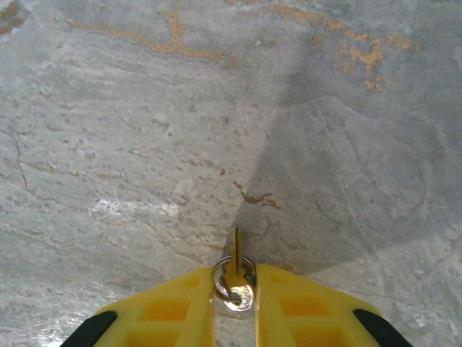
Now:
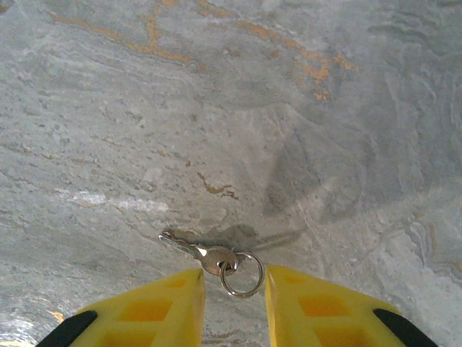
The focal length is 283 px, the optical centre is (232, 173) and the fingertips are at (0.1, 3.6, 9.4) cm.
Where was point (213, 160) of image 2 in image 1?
[250, 166]
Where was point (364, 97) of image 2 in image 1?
[428, 80]
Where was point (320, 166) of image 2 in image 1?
[375, 166]
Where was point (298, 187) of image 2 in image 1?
[349, 191]
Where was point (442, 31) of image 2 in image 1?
out of view
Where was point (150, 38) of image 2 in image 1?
[173, 36]
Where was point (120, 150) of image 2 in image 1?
[148, 161]
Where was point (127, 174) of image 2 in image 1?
[157, 187]
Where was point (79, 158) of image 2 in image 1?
[105, 173]
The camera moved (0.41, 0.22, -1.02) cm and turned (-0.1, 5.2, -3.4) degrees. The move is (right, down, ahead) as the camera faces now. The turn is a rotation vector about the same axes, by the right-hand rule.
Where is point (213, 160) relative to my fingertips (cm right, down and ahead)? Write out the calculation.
Match in image 1: (250, 166)
Lens distortion: small
Without the rotation = (250, 166) rotated by (0.1, -5.2, 3.4) degrees = (225, 166)
Parallax in x = 225 - 213 = 12 px
Pixels from centre = 225 - 232 = -7 px
Depth = (focal length * move right - pixels from centre * move ahead) / parallax = (283 * 0.41 - (-7) * (-1.02)) / 12 = (116.03 - 7.14) / 12 = 108.89 / 12 = 9.1 cm
Right of the camera = (x - centre x) * depth / focal length = (213 - 232) * 9.1 / 283 = -0.6 cm
Down from the camera = (y - centre y) * depth / focal length = (160 - 173) * 9.1 / 283 = -0.4 cm
Offset = (right, down, depth) - fingertips = (-0.6, -0.4, 9.1) - (0.1, 3.6, 9.4) = (-0.7, -4.0, -0.3) cm
Would the fingertips close on that exact spot? no
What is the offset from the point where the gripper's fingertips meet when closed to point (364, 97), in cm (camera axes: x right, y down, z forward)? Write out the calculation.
Match in image 1: (428, 80)
Lens distortion: small
Without the rotation = (428, 80) rotated by (0.1, -5.2, 3.4) degrees = (397, 95)
Parallax in x = 397 - 364 = 33 px
Pixels from centre = 397 - 232 = 165 px
Depth = (focal length * move right - pixels from centre * move ahead) / parallax = (283 * 0.41 - 165 * (-1.02)) / 33 = (116.03 - (-168.3)) / 33 = 284.33 / 33 = 8.6 cm
Right of the camera = (x - centre x) * depth / focal length = (364 - 232) * 8.6 / 283 = 4.0 cm
Down from the camera = (y - centre y) * depth / focal length = (97 - 173) * 8.6 / 283 = -2.3 cm
Offset = (right, down, depth) - fingertips = (4.0, -2.3, 8.6) - (0.1, 3.6, 9.4) = (3.9, -5.9, -0.8) cm
Would the fingertips close on that exact spot? no
